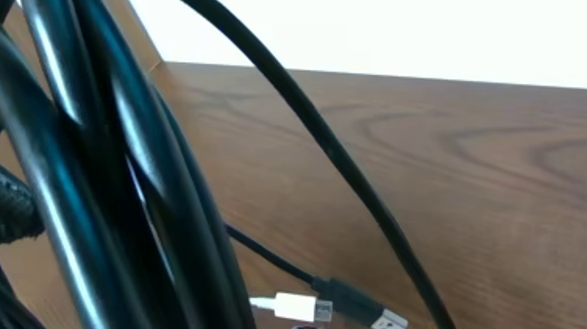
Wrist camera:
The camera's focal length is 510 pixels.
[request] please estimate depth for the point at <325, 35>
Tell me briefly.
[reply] Around 72.2 centimeters.
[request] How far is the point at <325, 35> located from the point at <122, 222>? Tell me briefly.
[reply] Estimated: 69.1 centimeters.
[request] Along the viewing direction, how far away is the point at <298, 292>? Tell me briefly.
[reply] Looks like 46.4 centimeters.
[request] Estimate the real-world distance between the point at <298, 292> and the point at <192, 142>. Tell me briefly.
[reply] Best guess: 36.9 centimeters.
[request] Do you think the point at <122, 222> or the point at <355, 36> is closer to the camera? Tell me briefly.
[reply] Going with the point at <122, 222>.
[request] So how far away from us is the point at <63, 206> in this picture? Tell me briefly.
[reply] Roughly 5.6 centimeters.
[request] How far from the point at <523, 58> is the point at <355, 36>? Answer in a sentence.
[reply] They're about 21.3 centimeters apart.
